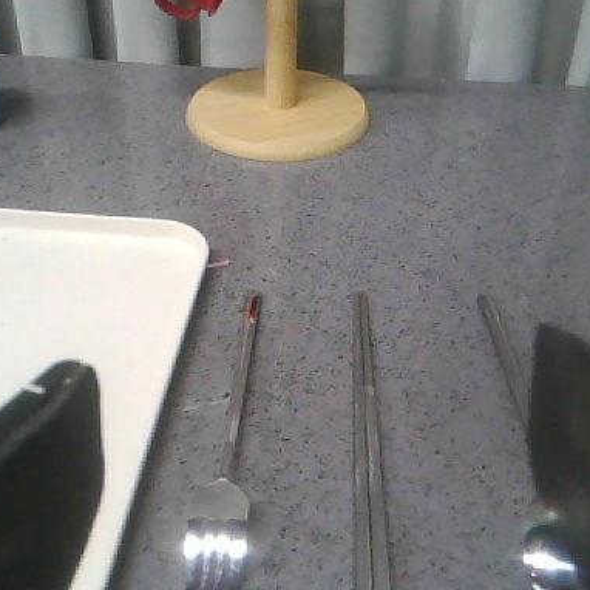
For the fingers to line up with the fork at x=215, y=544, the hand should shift 40 mm to the left.
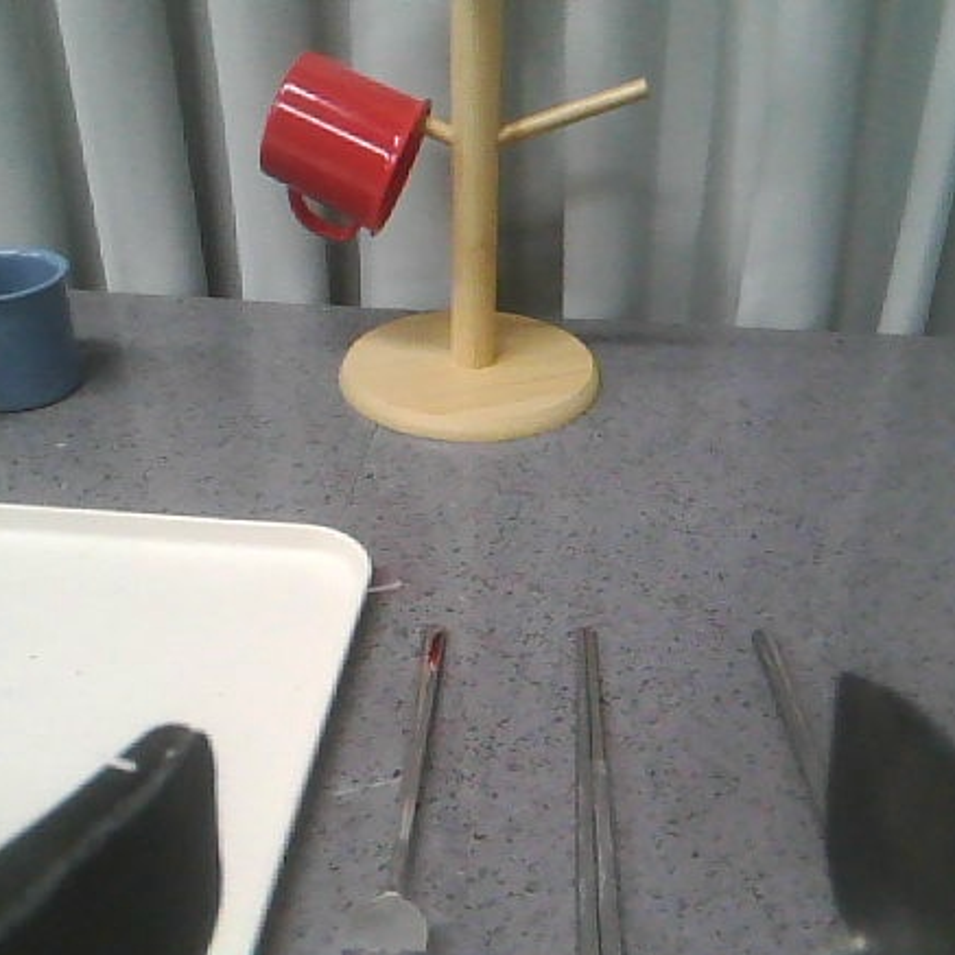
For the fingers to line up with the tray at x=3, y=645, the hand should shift 200 mm to the left.
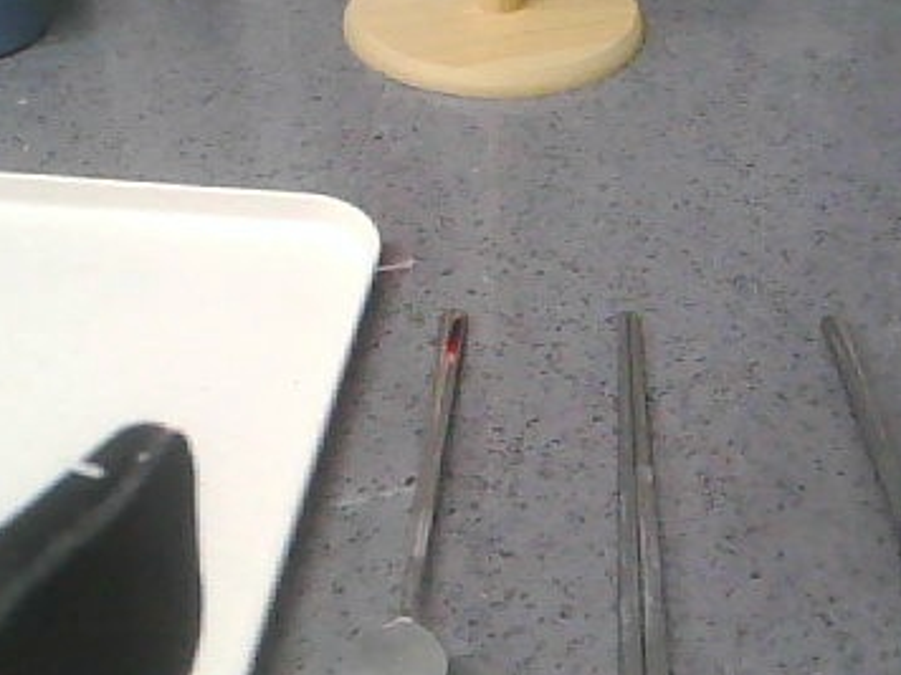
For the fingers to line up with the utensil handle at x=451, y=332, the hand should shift 34 mm to the left.
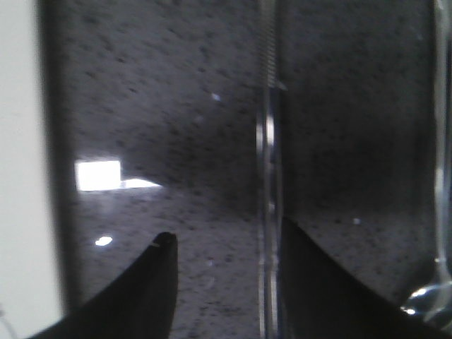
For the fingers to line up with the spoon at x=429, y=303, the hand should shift 101 mm to the right.
